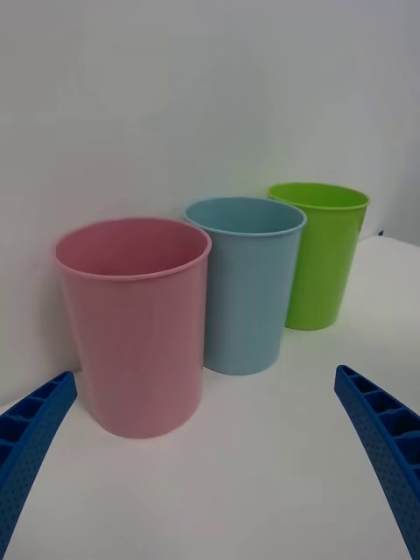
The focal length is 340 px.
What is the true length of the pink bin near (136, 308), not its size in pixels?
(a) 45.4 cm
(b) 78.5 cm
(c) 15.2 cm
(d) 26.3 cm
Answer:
(d) 26.3 cm
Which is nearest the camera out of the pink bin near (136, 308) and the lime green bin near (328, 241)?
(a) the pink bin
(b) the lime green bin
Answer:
(a) the pink bin
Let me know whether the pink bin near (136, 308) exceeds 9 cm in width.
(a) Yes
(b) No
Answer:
(a) Yes
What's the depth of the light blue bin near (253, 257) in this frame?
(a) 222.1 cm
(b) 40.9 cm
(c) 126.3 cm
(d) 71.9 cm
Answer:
(b) 40.9 cm
